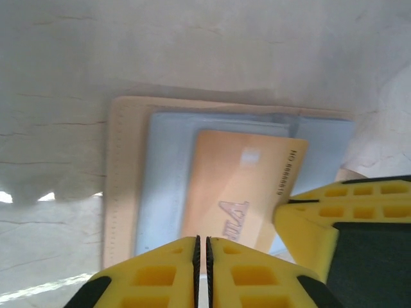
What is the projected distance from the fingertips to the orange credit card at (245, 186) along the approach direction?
The approach depth from the fingertips to the orange credit card at (245, 186) is about 3.8 centimeters.
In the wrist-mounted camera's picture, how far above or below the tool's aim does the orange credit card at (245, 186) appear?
In the gripper's frame, the orange credit card at (245, 186) sits relative to its pointing line, up or down, at 0.3 centimeters up.
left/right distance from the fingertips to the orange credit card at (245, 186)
The lateral shift required before the jaws line up with the orange credit card at (245, 186) is 2.1 centimeters right.
